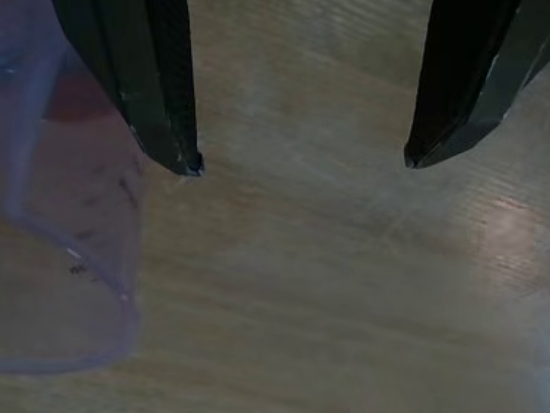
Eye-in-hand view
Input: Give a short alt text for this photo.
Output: Open gripper over a wooden surface
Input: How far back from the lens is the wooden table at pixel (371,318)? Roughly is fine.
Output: That's 371 mm.
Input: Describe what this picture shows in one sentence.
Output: Two dark gripper fingers are held open above a wood-grained surface, with a see-through purplish plastic object at the left.
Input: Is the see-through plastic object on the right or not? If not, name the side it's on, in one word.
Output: Left
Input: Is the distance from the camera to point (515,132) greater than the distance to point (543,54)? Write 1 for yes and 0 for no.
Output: 1
